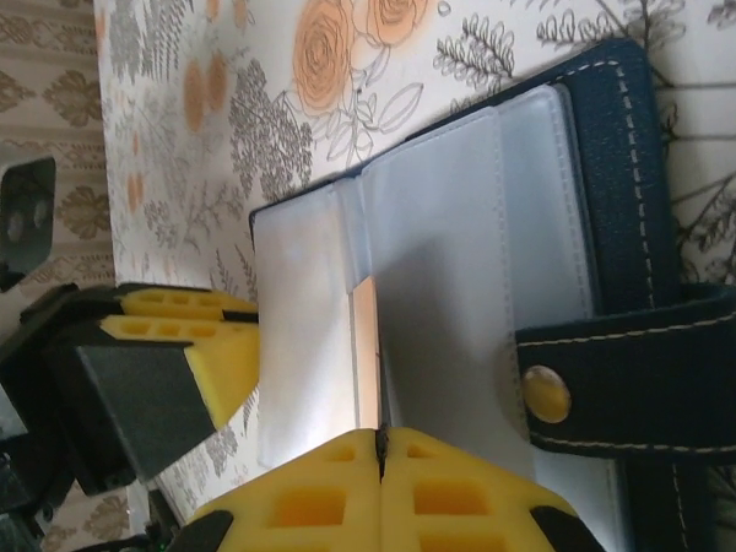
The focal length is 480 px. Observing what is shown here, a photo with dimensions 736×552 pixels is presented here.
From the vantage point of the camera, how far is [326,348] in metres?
0.158

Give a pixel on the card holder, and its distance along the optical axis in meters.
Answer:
(616,184), 0.083 meters

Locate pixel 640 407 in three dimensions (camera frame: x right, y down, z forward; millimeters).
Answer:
(44, 21, 77)

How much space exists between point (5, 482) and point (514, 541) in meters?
0.160

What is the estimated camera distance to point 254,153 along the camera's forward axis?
21.4cm

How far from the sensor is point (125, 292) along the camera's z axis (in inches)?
8.03

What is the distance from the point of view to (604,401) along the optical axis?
82 mm

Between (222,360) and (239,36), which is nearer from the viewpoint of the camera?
(222,360)

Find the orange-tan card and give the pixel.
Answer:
[364,350]

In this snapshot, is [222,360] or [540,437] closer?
[540,437]

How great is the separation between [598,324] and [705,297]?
0.054 ft

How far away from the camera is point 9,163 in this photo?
15.1 cm

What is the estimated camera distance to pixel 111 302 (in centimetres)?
19.4

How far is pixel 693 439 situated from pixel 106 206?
0.688 meters

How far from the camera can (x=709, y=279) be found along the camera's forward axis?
0.075m

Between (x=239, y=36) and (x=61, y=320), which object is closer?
(x=61, y=320)

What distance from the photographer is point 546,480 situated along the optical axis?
99 mm

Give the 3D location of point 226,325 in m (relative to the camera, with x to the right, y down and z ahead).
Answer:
(-0.055, 0.019, 0.187)

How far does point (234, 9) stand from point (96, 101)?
1.615 feet
